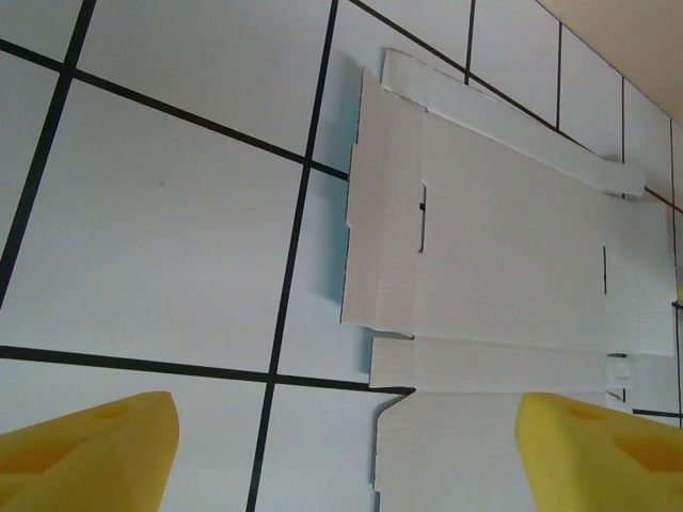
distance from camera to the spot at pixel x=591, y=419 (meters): 0.075
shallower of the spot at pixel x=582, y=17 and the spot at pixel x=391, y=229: spot at pixel x=391, y=229
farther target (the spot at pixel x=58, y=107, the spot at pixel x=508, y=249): spot at pixel x=508, y=249
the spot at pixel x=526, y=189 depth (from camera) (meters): 0.292
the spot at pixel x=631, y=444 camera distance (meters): 0.069
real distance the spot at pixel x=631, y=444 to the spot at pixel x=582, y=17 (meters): 0.377
